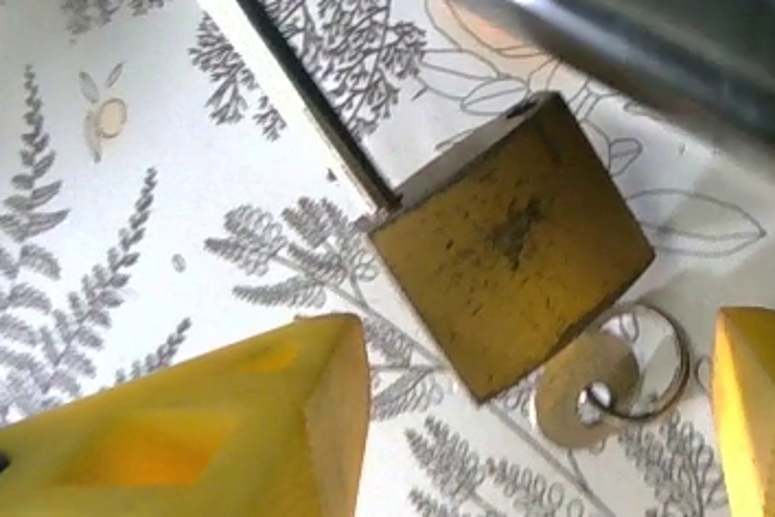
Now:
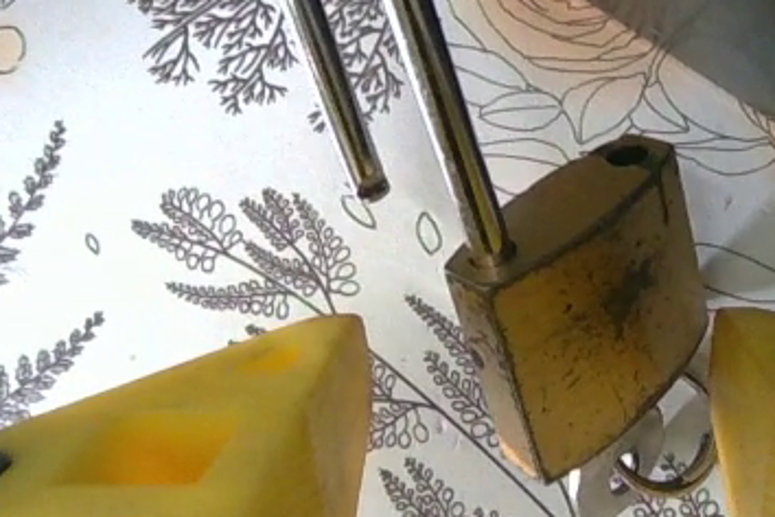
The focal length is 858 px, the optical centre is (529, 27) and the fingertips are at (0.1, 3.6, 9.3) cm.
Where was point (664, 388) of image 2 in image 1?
[592, 315]
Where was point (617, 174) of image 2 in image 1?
[505, 126]
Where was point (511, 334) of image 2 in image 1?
[400, 270]
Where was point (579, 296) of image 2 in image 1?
[459, 233]
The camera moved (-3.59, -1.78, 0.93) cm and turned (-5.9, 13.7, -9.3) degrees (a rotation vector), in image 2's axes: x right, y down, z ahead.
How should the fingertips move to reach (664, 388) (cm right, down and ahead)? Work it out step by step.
Same point in image 1: (592, 315)
Lens distortion: small
Corrected for the turn = (592, 315) rotated by (5.9, -13.7, 9.3) degrees = (347, 213)
Disparity in x = 347 - 664 = -317 px
Pixels from centre = 347 - 529 = -182 px
Depth = (focal length * move right - pixels from centre * move ahead) / disparity = (858 * (-3.59) - (-182) * 0.93) / (-317) = (-3080.22 - (-169.26)) / (-317) = -2910.96 / (-317) = 9.2 cm
Right of the camera = (x - centre x) * depth / focal length = (664 - 529) * 9.2 / 858 = 1.4 cm
Down from the camera = (y - centre y) * depth / focal length = (388 - 27) * 9.2 / 858 = 3.9 cm
From the fingertips = (right, down, depth) - fingertips = (1.4, 3.9, 9.2) - (0.1, 3.6, 9.3) = (1.3, 0.3, -0.1) cm
Would the fingertips close on that exact spot? yes
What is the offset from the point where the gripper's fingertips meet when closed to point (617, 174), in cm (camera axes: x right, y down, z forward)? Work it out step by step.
Same point in image 1: (505, 126)
Lens distortion: small
Corrected for the turn = (505, 126) rotated by (5.9, -13.7, 9.3) degrees = (287, 17)
Disparity in x = 287 - 617 = -330 px
Pixels from centre = 287 - 529 = -242 px
Depth = (focal length * move right - pixels from centre * move ahead) / disparity = (858 * (-3.59) - (-242) * 0.93) / (-330) = (-3080.22 - (-225.06)) / (-330) = -2855.16 / (-330) = 8.7 cm
Right of the camera = (x - centre x) * depth / focal length = (617 - 529) * 8.7 / 858 = 0.9 cm
Down from the camera = (y - centre y) * depth / focal length = (174 - 27) * 8.7 / 858 = 1.5 cm
From the fingertips = (right, down, depth) - fingertips = (0.9, 1.5, 8.7) - (0.1, 3.6, 9.3) = (0.8, -2.1, -0.6) cm
Would the fingertips close on that exact spot? no
